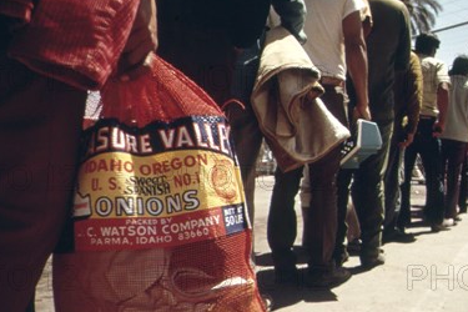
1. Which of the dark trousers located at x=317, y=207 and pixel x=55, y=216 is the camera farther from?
dark trousers located at x=317, y=207
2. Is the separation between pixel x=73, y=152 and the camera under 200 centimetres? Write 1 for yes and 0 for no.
1
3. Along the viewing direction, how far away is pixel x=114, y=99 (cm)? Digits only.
150.8
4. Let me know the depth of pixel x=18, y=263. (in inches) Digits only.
53.9
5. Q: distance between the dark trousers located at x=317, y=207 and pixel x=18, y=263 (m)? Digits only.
1.685
